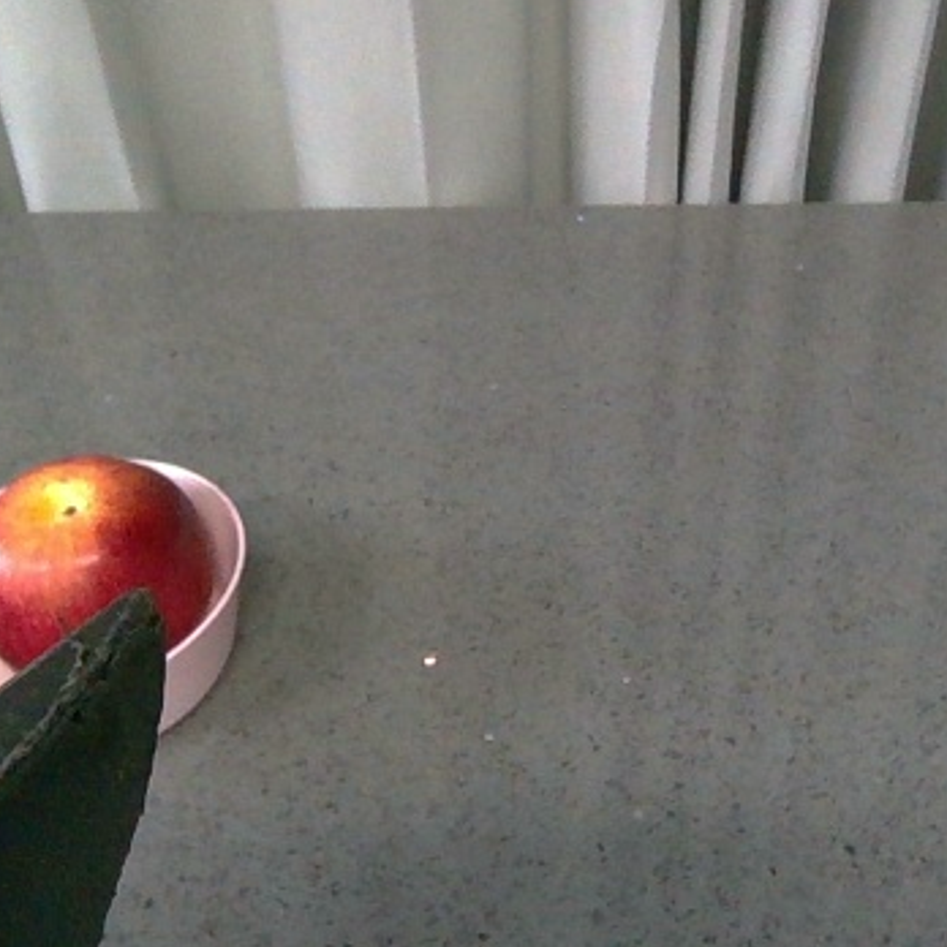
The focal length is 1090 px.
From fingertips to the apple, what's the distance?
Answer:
Estimated at 28.2 centimeters.
